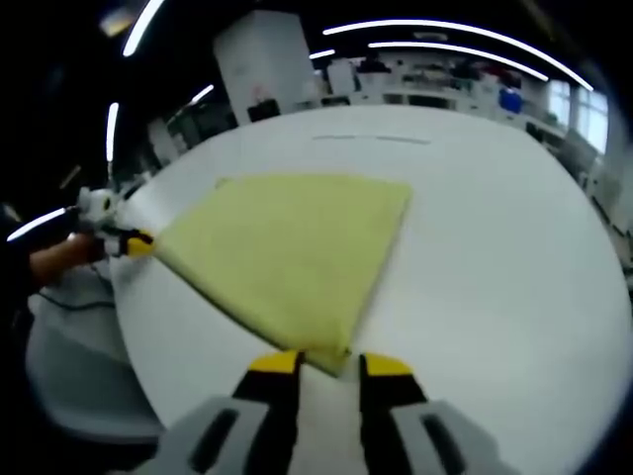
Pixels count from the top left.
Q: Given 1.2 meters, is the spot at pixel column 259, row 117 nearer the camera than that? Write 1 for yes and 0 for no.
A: 0
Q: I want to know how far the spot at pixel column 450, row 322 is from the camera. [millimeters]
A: 116 millimeters.
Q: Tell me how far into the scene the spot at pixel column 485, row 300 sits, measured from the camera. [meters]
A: 0.117 meters.
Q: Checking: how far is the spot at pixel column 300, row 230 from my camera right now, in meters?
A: 0.195 meters.
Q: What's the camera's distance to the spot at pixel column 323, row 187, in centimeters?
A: 24.0 centimeters.
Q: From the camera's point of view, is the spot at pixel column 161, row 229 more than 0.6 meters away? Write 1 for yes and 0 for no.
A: 0
